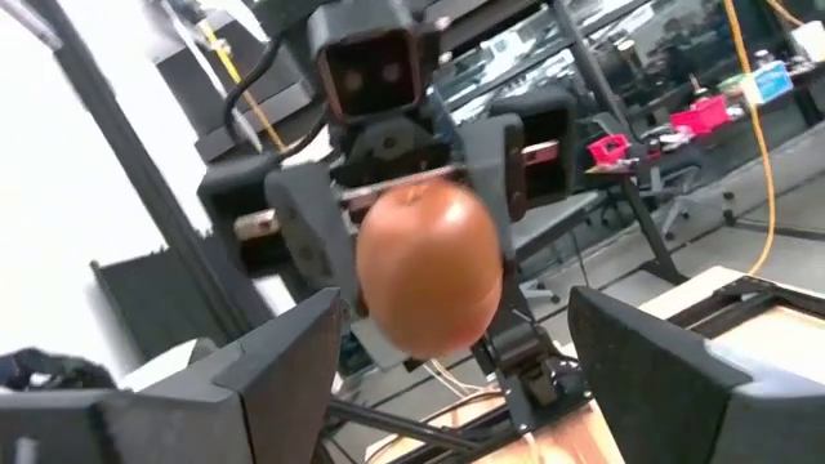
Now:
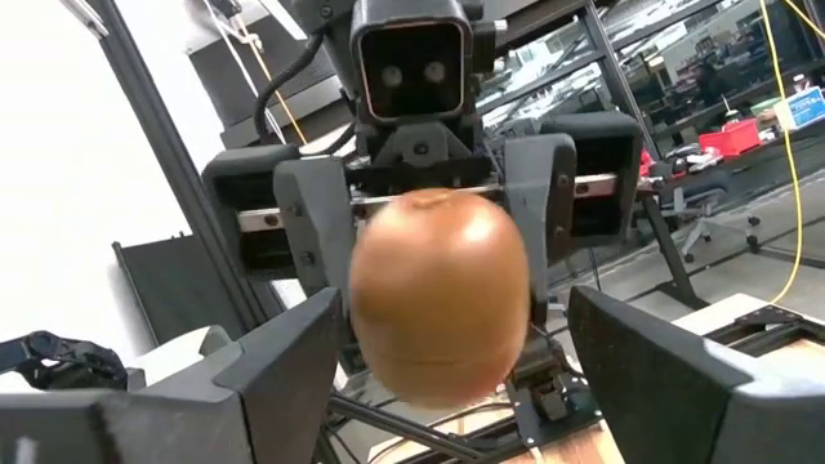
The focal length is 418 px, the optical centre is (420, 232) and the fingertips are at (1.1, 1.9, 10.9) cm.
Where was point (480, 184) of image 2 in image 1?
[443, 166]
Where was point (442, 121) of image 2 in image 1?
[405, 116]
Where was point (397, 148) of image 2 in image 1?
[368, 145]
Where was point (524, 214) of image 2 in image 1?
[486, 189]
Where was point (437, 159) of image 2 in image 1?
[404, 149]
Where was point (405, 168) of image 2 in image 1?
[377, 161]
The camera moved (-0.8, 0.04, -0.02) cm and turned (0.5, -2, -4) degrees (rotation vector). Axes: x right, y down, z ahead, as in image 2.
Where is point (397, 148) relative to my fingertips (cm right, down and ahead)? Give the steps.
Match in image 1: (368, 145)
Lens distortion: small
Corrected for the turn = (368, 145) rotated by (-0.5, 2, 4) degrees = (389, 146)
Disparity in x = 389 - 397 = -8 px, too small to triangulate
Estimated depth ≈ 17.3 cm
Right of the camera = (x - centre x) * depth / focal length = (397 - 420) * 17.3 / 418 = -1.0 cm
Down from the camera = (y - centre y) * depth / focal length = (148 - 232) * 17.3 / 418 = -3.5 cm
From the fingertips = (right, down, depth) - fingertips = (-1.0, -3.5, 17.3) - (1.1, 1.9, 10.9) = (-2.1, -5.4, 6.4) cm
Is that point where the fingertips would close? no
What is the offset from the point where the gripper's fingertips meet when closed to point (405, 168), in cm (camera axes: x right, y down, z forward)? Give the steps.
Match in image 1: (377, 161)
Lens distortion: small
Corrected for the turn = (377, 161) rotated by (-0.5, 2, 4) degrees = (397, 163)
Disparity in x = 397 - 405 = -8 px, too small to triangulate
Estimated depth ≈ 17.4 cm
Right of the camera = (x - centre x) * depth / focal length = (405 - 420) * 17.4 / 418 = -0.6 cm
Down from the camera = (y - centre y) * depth / focal length = (168 - 232) * 17.4 / 418 = -2.7 cm
From the fingertips = (right, down, depth) - fingertips = (-0.6, -2.7, 17.4) - (1.1, 1.9, 10.9) = (-1.7, -4.6, 6.5) cm
Is that point where the fingertips would close? no
